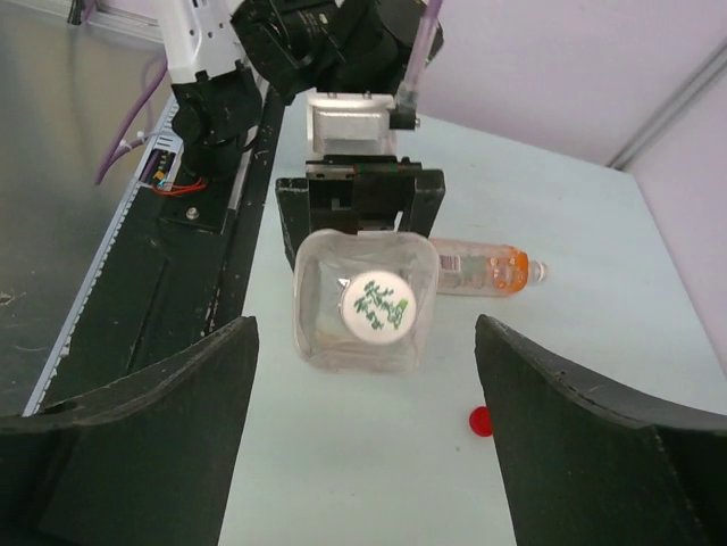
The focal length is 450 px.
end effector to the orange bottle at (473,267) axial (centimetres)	28.0
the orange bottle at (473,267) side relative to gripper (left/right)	right
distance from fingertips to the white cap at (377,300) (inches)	1.1
